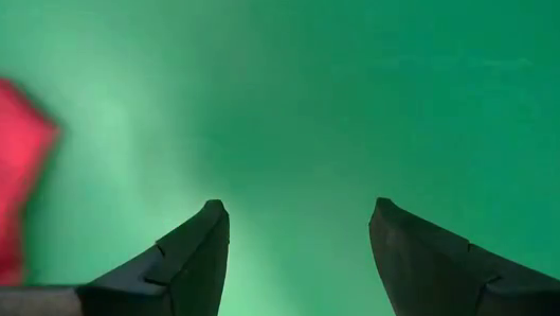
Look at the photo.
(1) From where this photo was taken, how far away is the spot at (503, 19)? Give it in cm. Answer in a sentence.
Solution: From the viewpoint of this photo, the spot at (503, 19) is 21.2 cm away.
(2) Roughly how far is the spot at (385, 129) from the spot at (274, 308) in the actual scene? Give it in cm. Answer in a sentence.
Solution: Measured in 3D, the distance from the spot at (385, 129) to the spot at (274, 308) is 12.4 cm.
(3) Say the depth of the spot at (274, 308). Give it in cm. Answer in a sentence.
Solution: Measured from the camera, the spot at (274, 308) is 20.1 cm away.
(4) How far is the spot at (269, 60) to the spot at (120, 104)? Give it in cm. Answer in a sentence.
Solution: From the spot at (269, 60) to the spot at (120, 104) it is 8.4 cm.
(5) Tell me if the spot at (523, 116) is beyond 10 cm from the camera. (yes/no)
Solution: Yes.
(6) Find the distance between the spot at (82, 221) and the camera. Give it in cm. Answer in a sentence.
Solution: The estimated depth of the spot at (82, 221) from the camera is 18.0 cm.
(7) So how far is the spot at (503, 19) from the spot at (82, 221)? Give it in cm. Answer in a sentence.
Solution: A straight line from the spot at (503, 19) to the spot at (82, 221) would be 27.1 cm long.
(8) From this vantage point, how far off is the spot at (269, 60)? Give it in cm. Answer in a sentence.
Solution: The spot at (269, 60) is at a depth of 19.0 cm.
